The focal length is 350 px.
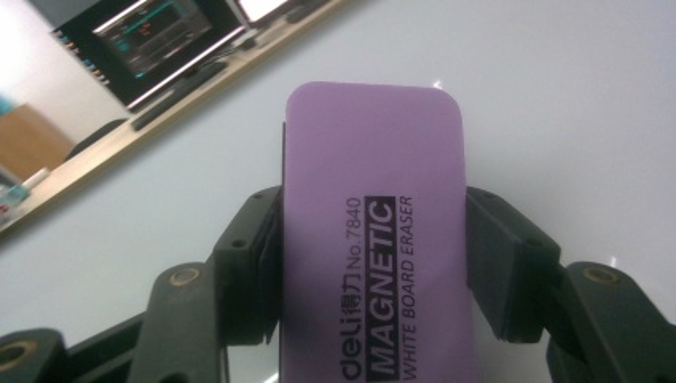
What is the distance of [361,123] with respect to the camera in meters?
0.090

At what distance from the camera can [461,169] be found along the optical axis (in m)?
0.090

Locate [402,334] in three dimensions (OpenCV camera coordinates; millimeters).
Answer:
(16, 34, 83)

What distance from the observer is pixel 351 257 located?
0.086 meters

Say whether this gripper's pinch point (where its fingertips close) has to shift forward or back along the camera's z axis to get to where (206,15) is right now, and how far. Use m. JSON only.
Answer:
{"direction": "forward", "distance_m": 1.373}

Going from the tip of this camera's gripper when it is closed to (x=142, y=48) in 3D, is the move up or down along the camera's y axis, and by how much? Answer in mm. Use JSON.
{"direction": "up", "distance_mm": 629}

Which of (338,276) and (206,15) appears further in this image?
(206,15)

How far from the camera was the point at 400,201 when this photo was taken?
87 millimetres

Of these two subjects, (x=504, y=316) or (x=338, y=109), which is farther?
(x=338, y=109)

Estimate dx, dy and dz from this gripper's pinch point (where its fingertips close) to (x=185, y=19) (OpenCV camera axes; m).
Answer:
(-0.665, -0.745, 1.362)

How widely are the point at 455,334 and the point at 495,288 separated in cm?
1.8

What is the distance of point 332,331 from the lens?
84 mm

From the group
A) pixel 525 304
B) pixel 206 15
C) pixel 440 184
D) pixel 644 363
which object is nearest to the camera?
pixel 644 363

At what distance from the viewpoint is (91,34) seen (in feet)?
4.616

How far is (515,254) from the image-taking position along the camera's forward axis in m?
0.067

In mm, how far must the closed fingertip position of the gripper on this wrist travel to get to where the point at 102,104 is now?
2975

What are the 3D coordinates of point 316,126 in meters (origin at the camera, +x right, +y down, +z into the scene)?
(-0.006, -0.017, 0.090)

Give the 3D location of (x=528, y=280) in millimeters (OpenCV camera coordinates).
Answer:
(37, 17, 67)

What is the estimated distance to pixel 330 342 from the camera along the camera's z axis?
0.273 feet

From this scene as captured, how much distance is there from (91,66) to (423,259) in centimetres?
183.3

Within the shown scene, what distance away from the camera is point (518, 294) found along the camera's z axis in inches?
2.65

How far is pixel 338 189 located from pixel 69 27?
5.894ft

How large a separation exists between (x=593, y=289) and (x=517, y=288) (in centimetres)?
1.2

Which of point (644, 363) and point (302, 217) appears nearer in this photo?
point (644, 363)

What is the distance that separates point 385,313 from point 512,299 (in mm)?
30

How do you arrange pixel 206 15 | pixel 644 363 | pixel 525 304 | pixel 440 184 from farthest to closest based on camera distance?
pixel 206 15 → pixel 440 184 → pixel 525 304 → pixel 644 363
